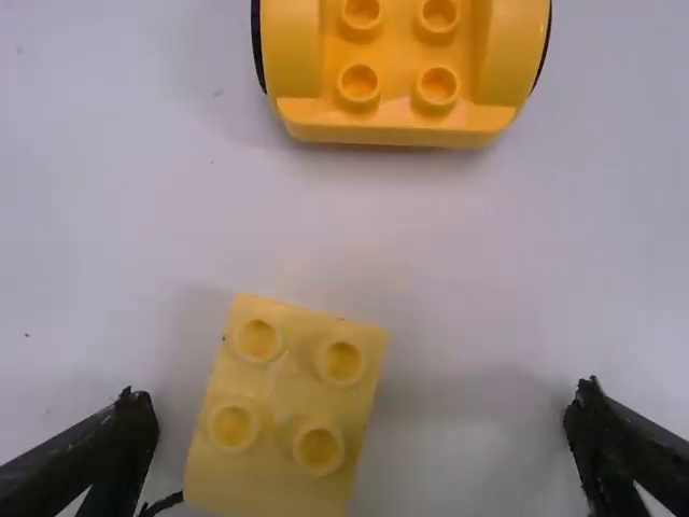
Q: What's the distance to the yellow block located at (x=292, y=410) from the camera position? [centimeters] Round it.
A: 8 cm
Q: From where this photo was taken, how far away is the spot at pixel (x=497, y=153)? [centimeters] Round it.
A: 11 cm
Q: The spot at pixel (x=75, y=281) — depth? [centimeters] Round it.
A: 10 cm
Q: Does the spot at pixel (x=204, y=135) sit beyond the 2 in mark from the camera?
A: yes
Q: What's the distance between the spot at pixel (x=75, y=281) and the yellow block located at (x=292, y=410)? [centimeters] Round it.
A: 7 cm
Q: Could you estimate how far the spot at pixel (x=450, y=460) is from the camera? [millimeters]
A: 100 mm
